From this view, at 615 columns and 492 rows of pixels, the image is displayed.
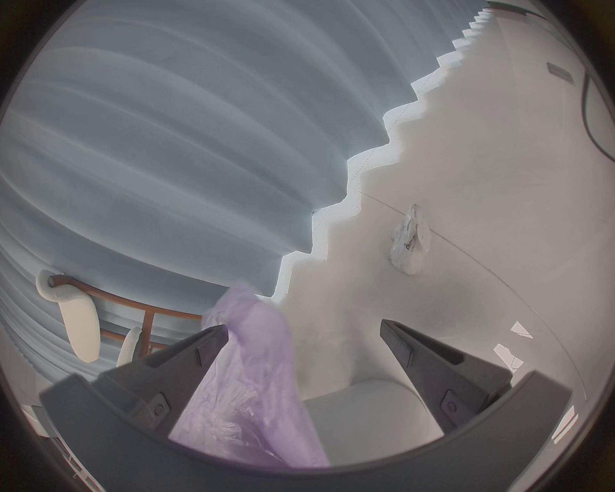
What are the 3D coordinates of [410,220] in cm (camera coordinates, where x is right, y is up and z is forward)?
(15.3, 3.8, 21.6)

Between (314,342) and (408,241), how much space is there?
327 millimetres

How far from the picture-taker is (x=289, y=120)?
0.310m

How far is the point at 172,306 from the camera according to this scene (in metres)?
0.406

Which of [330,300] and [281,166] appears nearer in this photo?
[281,166]

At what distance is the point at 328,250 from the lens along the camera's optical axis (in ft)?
1.502

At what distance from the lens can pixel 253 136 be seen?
268 mm

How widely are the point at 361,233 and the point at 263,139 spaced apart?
0.989 feet

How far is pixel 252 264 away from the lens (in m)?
0.497

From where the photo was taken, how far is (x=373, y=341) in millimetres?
284

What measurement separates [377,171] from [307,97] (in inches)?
10.33

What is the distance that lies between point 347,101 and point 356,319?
0.485 m

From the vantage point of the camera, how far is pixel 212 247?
1.381ft

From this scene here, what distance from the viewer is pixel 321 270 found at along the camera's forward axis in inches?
17.80

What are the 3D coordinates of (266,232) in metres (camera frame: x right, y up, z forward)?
(-0.091, 0.034, 0.378)

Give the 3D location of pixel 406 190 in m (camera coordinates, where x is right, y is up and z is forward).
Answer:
(0.232, 0.130, 0.331)

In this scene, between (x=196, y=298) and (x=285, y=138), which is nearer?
(x=285, y=138)

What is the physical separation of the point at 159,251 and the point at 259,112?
1.276 ft

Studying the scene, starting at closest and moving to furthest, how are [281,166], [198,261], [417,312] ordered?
[417,312], [281,166], [198,261]

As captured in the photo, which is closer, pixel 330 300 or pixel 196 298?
pixel 330 300

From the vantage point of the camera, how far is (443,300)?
0.220 meters

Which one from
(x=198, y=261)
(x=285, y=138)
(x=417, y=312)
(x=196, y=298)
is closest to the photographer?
(x=417, y=312)

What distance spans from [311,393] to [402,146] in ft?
2.252
